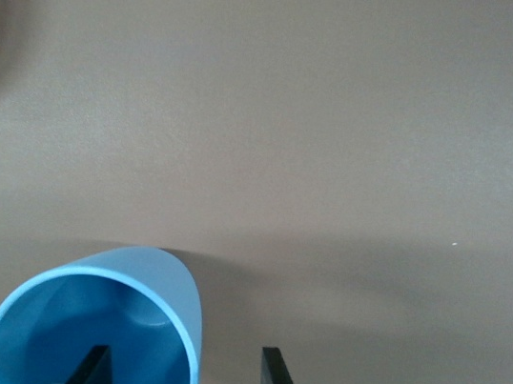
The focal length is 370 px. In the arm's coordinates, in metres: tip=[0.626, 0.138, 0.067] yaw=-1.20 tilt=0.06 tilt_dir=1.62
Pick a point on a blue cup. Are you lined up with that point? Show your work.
Blue cup: pixel (129, 299)
Spot straight below the gripper: (188, 364)
Offset right in the picture ≈ -0.046 m
Offset up in the picture ≈ 0.008 m
Picture right, in the arm's axes = (cos(yaw), sin(yaw)) = (cos(-1.20), sin(-1.20)) = (0.362, -0.932)
Picture up, in the arm's axes = (-sin(yaw), cos(yaw)) = (0.932, 0.362)
Move = offset right · picture right + offset up · picture up = -0.046 · (0.362, -0.932) + 0.008 · (0.932, 0.362) = (-0.009, 0.046) m
New position = tip + move = (0.626, 0.138) + (-0.009, 0.046) = (0.617, 0.184) m
Length of the move = √((-0.009)² + 0.046²) = 0.047 m
Lined up (within 0.02 m)? 0.047 ≥ 0.02, so no
